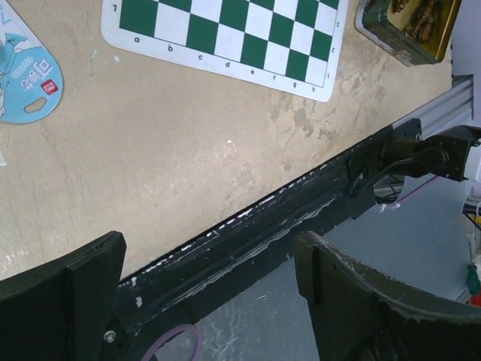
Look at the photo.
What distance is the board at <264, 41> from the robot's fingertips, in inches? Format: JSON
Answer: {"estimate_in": 13.6}
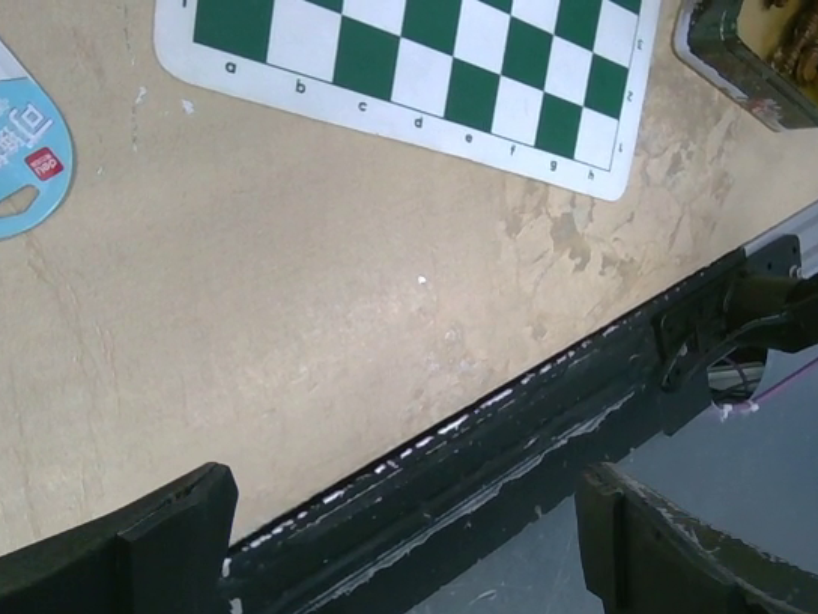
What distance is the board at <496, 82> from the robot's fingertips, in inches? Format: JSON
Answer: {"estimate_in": 13.4}
